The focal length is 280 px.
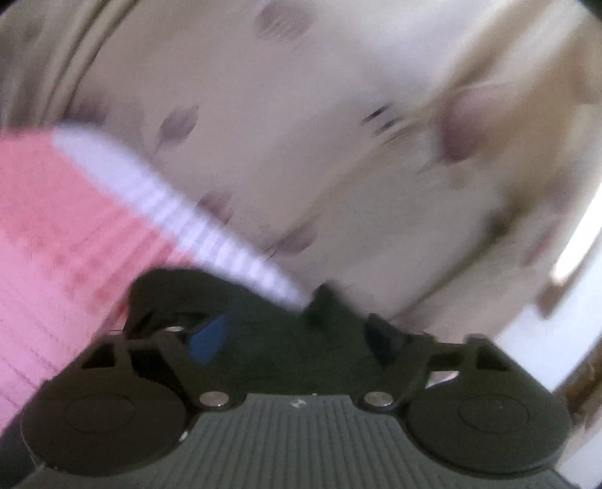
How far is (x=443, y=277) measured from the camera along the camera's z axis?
415 mm

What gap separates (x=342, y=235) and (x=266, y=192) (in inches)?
4.97

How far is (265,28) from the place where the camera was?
0.313 m

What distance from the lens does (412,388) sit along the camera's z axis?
0.208 feet

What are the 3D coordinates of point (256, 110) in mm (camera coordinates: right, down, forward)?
(-55, -199, 358)

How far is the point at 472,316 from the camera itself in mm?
392

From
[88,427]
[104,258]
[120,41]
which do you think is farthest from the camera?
[120,41]

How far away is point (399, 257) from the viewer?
40.9 cm

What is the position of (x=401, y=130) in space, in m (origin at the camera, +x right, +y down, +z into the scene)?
(0.152, -0.173, 0.355)

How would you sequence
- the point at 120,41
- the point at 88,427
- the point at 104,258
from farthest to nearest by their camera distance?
the point at 120,41 > the point at 104,258 > the point at 88,427

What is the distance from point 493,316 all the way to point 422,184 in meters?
0.268

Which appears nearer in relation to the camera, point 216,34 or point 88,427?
point 88,427

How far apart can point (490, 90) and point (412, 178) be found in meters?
0.186

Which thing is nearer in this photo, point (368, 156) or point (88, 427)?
point (88, 427)

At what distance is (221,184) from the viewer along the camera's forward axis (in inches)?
15.52

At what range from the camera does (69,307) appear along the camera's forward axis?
0.488 ft

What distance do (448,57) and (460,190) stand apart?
216 mm

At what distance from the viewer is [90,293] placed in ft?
0.564

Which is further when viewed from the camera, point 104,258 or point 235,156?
point 235,156

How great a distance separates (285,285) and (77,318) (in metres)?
0.287

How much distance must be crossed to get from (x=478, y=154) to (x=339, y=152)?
0.699ft

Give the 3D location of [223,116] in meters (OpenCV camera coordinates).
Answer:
(-0.104, -0.194, 0.361)

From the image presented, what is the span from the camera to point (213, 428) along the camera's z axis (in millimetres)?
49
